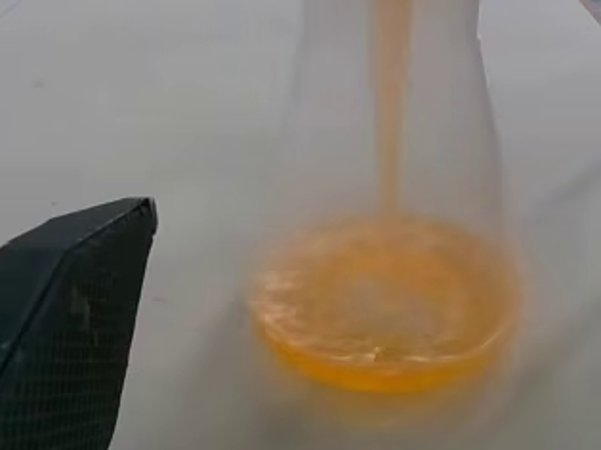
Input: In this picture, how far from the camera is the spot at (336,288)?
Output: Approx. 0.241m.
Input: what is distance of the spot at (580,290) to the camera
Output: Approx. 0.247m.
Input: Measure how far the spot at (220,393) and the spot at (580,290) are from each other.
Output: Approx. 0.123m.
Input: What is the depth value of the spot at (598,304)?
Output: Approx. 0.241m.
Input: Can you tell how far the spot at (399,279) is from the camera?
Output: Approx. 0.246m.
Input: If I'm looking through this camera, how far away is the spot at (579,283)?
Output: Approx. 0.251m.
Input: What's the range from the camera to the spot at (52,258)?
Output: Approx. 0.076m.
